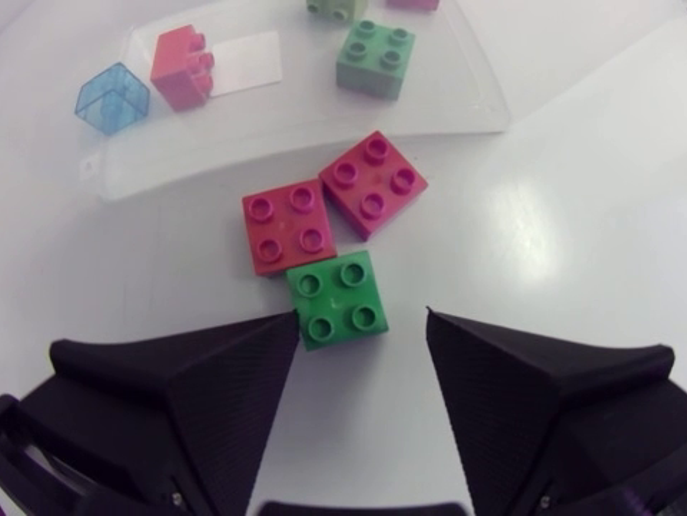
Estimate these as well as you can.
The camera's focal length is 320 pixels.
range to point (x=412, y=151) (centimeters) = 14.3
nearer to lens (point (x=136, y=48) / point (x=368, y=400)) = point (x=368, y=400)
distance from camera to point (x=332, y=68) (centimeters) = 14.8
Distance (point (x=271, y=91), point (x=536, y=252)) (centimeters) = 15.6
real distance point (x=332, y=68) to point (x=136, y=48) (centimeters) = 14.2
depth reading for point (x=546, y=139) (centimeters) = 14.5
depth to point (x=271, y=91) (centimeters) = 14.7
point (x=536, y=252) depth estimate (centimeters) = 13.8
